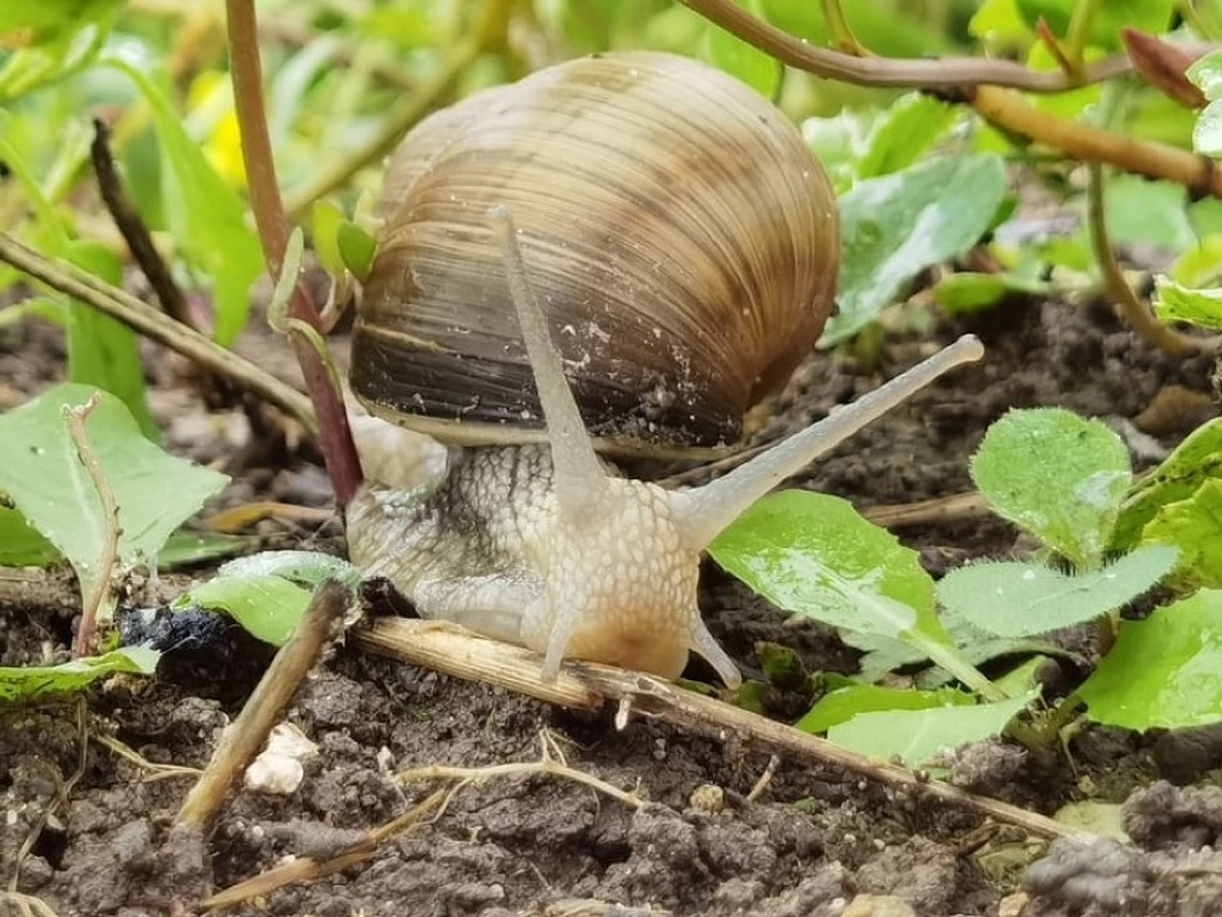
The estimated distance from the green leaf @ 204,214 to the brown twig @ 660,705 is 8.1 centimetres.
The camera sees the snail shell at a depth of 17.6 centimetres.
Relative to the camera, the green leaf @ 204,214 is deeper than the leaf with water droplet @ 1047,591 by 5.9 centimetres.
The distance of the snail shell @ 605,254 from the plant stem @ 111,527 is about 4.8 centimetres.
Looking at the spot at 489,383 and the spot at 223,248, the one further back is the spot at 223,248.
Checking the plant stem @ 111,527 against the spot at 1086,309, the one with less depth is the plant stem @ 111,527.
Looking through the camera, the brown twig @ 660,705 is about 15.2 centimetres away.
